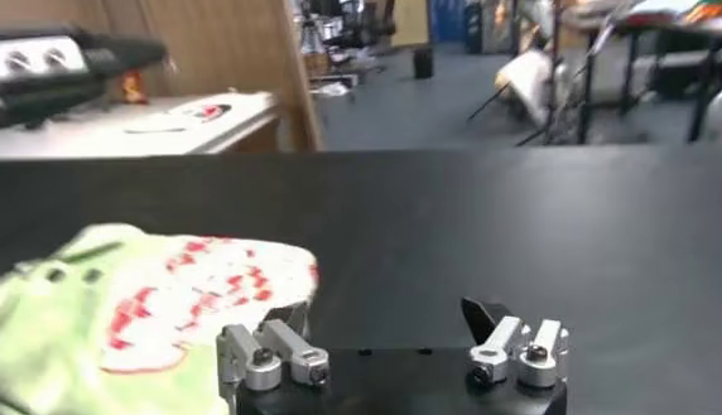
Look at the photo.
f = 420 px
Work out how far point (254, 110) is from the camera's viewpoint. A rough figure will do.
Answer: Point (254, 110) lies at roughly 120 cm from the camera.
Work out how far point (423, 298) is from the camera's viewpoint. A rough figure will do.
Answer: Point (423, 298) lies at roughly 36 cm from the camera.
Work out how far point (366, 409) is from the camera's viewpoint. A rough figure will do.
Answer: Point (366, 409) lies at roughly 13 cm from the camera.
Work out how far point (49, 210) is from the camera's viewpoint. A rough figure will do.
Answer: Point (49, 210) lies at roughly 53 cm from the camera.
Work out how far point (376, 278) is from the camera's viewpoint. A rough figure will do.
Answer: Point (376, 278) lies at roughly 39 cm from the camera.
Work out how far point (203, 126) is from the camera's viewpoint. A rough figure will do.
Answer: Point (203, 126) lies at roughly 99 cm from the camera.
